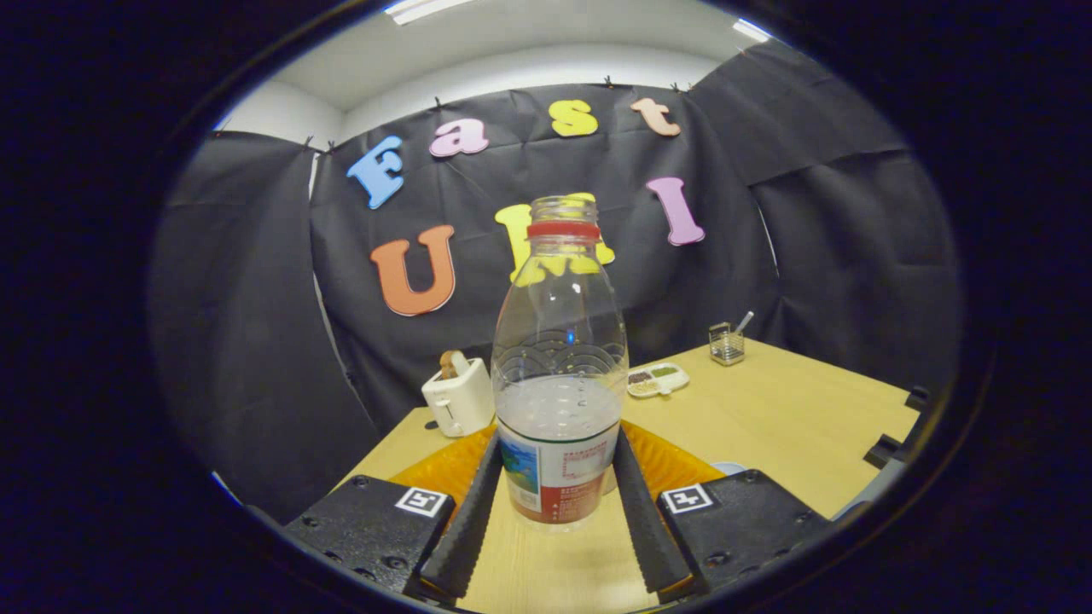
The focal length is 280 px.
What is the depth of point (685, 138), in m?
0.876
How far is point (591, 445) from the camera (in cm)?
10.4
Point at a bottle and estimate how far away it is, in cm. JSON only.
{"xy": [559, 369], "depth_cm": 10.3}
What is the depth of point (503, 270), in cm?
85.6
